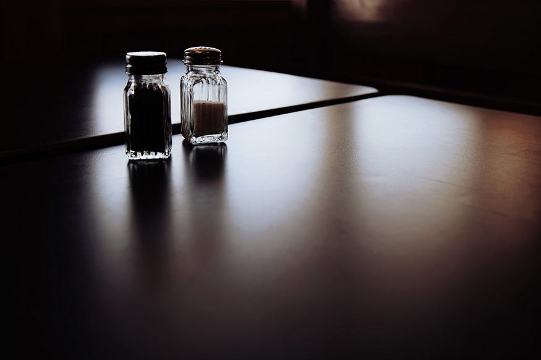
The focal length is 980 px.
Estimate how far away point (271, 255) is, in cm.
70.6
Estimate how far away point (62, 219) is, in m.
0.77
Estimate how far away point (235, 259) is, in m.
0.70
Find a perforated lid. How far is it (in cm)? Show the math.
Position in the image: (146, 62)
Opposite edges: (126, 63), (166, 62)
Span in pixels = √((166 − 126)² + (63 − 62)²) = 40 px
True span ≈ 3.7 cm
Distance from the camera = focal length × true span ÷ span in pixels = 980 × 3.7 ÷ 40 = 90.7 cm
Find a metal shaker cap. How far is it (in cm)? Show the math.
Position in the image: (202, 56)
Opposite edges: (184, 56), (221, 55)
Span in pixels = √((221 − 184)² + (56 − 55)²) = 37 px
True span ≈ 3.6 cm
Distance from the camera = focal length × true span ÷ span in pixels = 980 × 3.6 ÷ 37 = 95.4 cm
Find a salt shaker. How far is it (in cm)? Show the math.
Position in the image: (147, 107)
Opposite edges: (146, 51), (148, 157)
Span in pixels = √((148 − 146)² + (157 − 51)²) = 106 px
True span ≈ 10.0 cm
Distance from the camera = focal length × true span ÷ span in pixels = 980 × 10.0 ÷ 106 = 92.5 cm
